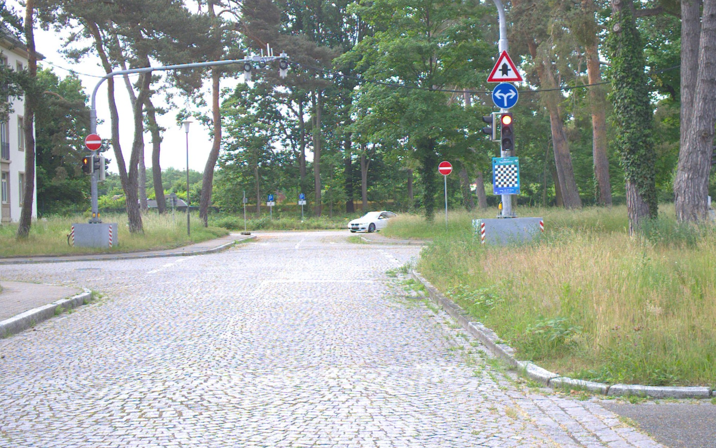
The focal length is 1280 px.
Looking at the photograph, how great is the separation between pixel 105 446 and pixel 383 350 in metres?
5.75

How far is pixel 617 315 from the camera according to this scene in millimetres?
12948

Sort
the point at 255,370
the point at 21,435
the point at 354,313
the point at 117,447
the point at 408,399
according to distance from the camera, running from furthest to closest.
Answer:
the point at 354,313 → the point at 255,370 → the point at 408,399 → the point at 21,435 → the point at 117,447

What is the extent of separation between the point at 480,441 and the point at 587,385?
2.83 meters

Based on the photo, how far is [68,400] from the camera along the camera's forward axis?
10.4m

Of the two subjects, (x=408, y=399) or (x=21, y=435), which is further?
(x=408, y=399)

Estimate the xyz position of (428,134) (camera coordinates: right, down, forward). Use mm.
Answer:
(3110, -3878, 56392)

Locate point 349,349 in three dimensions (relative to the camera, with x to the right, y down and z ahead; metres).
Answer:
(-0.09, 1.33, 13.68)

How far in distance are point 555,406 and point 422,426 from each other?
168cm

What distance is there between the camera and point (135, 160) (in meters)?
53.2

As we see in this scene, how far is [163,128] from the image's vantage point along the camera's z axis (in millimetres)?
65618

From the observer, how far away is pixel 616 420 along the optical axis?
9485mm

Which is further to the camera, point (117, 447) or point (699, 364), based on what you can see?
point (699, 364)

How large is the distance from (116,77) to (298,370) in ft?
118

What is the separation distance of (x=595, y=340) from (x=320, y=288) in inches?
462

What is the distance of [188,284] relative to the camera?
85.8 feet

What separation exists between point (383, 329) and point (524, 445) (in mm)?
7755

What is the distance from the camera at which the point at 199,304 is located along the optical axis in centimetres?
2010

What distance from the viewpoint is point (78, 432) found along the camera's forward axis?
881 centimetres

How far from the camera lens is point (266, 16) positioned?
76.3 metres

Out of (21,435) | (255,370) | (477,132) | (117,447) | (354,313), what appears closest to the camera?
(117,447)

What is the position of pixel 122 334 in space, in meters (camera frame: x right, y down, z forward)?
(-2.95, 1.37, 16.08)

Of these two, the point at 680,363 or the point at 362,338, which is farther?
the point at 362,338
